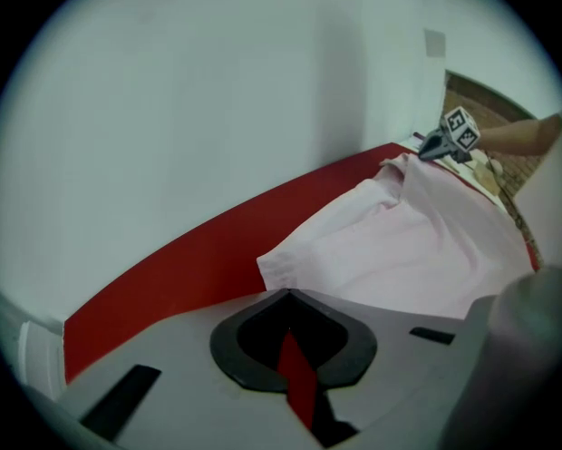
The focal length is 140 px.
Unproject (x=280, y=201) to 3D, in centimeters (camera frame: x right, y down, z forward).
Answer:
(-0.1, -3.8, 22.2)

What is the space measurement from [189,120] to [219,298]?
0.651 ft

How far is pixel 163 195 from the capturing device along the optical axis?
0.15 m

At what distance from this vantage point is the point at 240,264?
0.15 m

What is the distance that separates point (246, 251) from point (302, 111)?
0.24 m

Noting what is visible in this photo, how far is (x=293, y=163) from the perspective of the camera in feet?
0.81

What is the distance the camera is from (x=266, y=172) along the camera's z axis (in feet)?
0.74

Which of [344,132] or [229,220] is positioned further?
[344,132]

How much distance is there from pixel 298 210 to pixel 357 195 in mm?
95

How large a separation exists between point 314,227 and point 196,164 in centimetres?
17.1

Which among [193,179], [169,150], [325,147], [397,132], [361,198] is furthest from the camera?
[397,132]

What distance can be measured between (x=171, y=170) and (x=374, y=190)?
0.29m

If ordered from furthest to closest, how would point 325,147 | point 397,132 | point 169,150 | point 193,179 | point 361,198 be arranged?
point 397,132 → point 325,147 → point 361,198 → point 193,179 → point 169,150

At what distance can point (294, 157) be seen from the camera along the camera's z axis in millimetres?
241

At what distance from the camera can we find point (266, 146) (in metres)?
0.20

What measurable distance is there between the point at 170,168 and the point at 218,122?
0.08 m

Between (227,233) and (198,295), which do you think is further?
(227,233)

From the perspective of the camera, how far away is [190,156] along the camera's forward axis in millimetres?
143

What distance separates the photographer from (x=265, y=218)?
0.654ft

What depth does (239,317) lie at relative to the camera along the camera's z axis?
0.07 meters

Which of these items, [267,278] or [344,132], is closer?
[267,278]

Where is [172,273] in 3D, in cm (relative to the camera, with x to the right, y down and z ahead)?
(-13.8, 6.2, 14.6)

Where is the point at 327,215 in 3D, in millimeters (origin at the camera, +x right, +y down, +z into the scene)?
(63, -13, 179)
